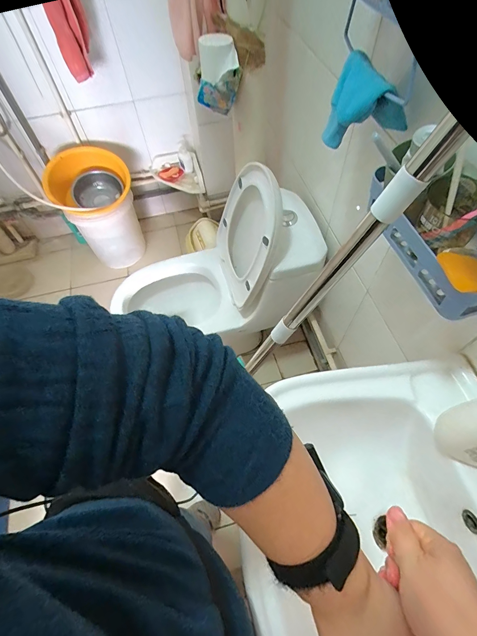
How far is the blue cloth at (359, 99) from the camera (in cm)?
53.0
